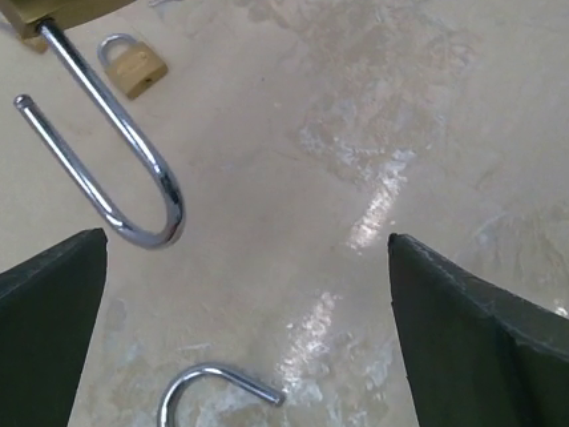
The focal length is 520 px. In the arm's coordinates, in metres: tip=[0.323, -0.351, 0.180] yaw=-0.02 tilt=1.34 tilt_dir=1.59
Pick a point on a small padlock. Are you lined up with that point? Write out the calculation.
Small padlock: at (137, 68)
Where the gripper would land if it went straight down: (309, 344)
Gap right in the image ≈ -0.115 m
Gap up in the image ≈ 0.192 m
Image right, in the arm's axes = (cos(yaw), sin(yaw)) = (cos(-0.02), sin(-0.02)) = (1.000, -0.020)
Image up, in the arm's axes = (-sin(yaw), cos(yaw)) = (0.020, 1.000)
Move = gap right · image right + gap up · image up = -0.115 · (1.000, -0.020) + 0.192 · (0.020, 1.000) = (-0.111, 0.194) m
New position = tip + move = (0.323, -0.351) + (-0.111, 0.194) = (0.212, -0.157) m
Distance to move = √((-0.111)² + 0.194²) = 0.224 m
Lined up (within 0.02 m)? 0.224 ≥ 0.02, so no
